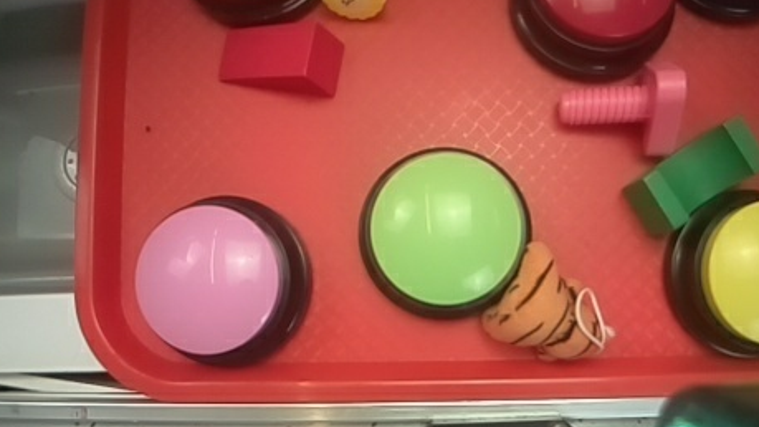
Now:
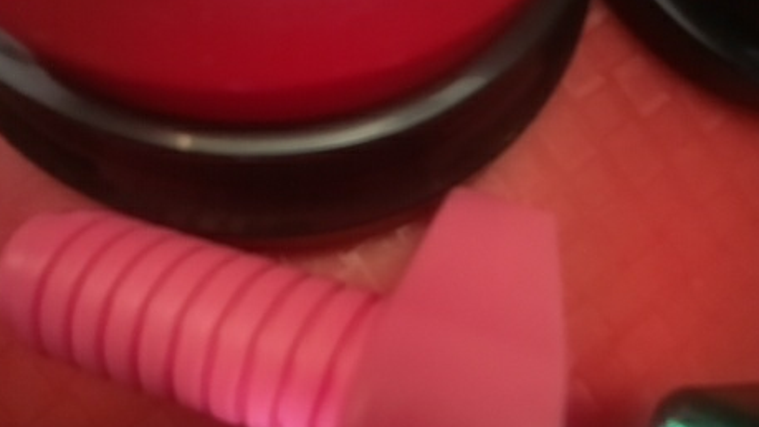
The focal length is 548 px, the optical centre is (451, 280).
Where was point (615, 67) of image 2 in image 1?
[684, 20]
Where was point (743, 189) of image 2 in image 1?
[730, 47]
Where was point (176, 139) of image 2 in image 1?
[600, 50]
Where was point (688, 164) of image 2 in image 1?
[711, 43]
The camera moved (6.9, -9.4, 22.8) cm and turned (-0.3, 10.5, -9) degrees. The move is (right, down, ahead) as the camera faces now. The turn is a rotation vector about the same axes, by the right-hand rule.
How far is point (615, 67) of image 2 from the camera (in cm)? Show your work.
Match in image 1: (684, 20)
Lens distortion: too large to triangulate
Estimated depth ≈ 8.5 cm
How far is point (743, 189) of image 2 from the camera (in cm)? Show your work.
Match in image 1: (730, 47)
Lens distortion: too large to triangulate
Estimated depth ≈ 8.9 cm
